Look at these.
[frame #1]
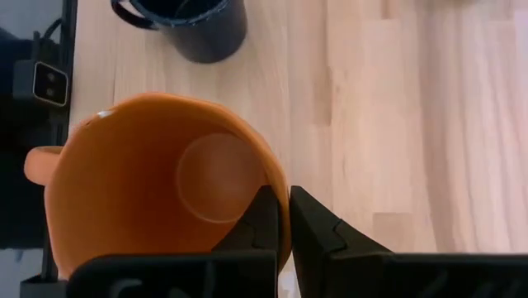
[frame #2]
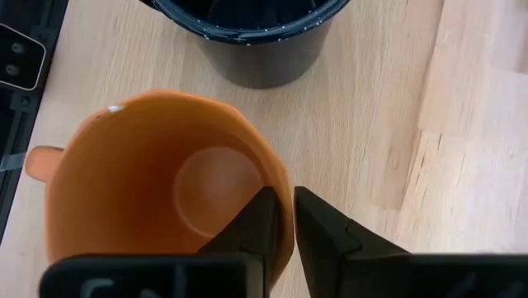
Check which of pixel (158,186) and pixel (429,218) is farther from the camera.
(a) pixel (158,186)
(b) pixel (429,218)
(b)
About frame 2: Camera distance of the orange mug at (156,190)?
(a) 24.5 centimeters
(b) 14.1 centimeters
(b)
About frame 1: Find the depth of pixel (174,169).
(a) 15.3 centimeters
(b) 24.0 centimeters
(a)
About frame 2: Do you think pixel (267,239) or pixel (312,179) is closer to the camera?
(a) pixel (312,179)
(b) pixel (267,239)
(b)
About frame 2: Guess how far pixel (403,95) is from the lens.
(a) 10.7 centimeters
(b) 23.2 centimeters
(b)
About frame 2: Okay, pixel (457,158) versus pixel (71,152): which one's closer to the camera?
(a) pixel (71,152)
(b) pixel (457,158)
(a)
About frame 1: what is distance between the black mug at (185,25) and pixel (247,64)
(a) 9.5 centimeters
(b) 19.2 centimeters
(a)
